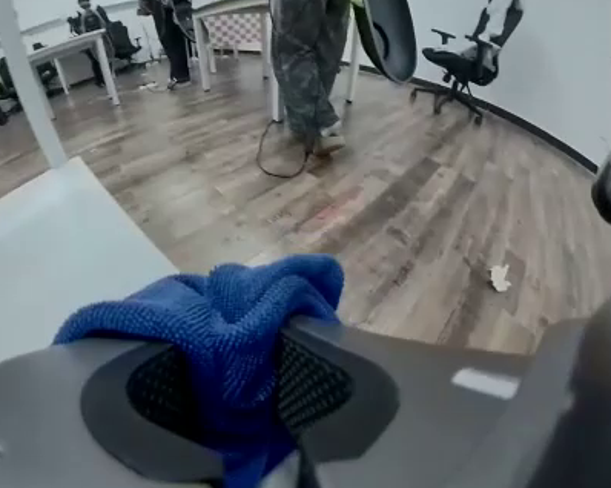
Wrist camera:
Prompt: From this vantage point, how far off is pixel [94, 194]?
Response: Approximately 15.9 centimetres.

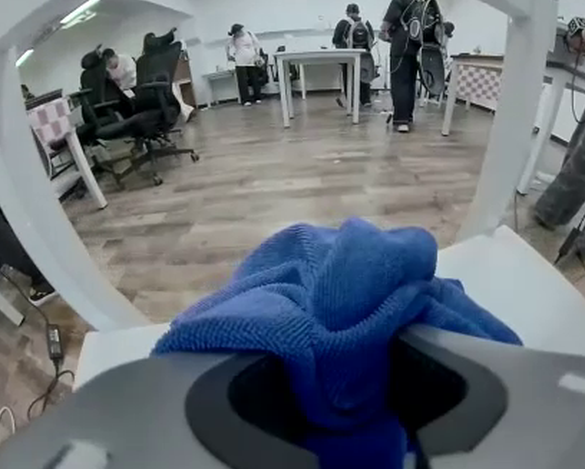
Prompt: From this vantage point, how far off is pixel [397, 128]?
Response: Approximately 188.1 centimetres.

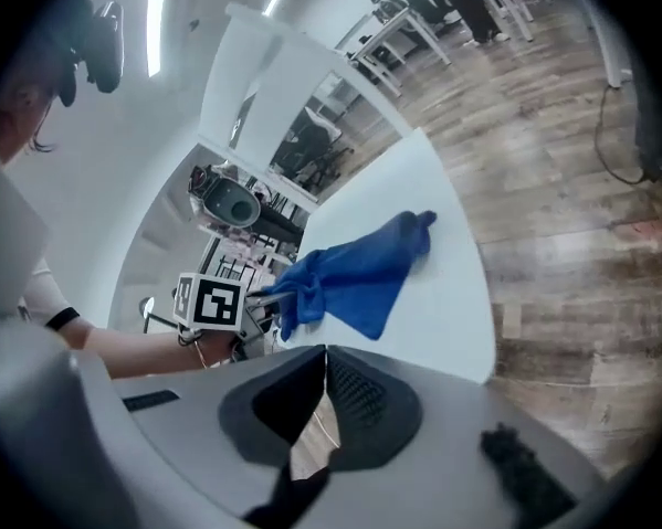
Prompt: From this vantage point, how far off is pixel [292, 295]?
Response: Approximately 28.6 centimetres.

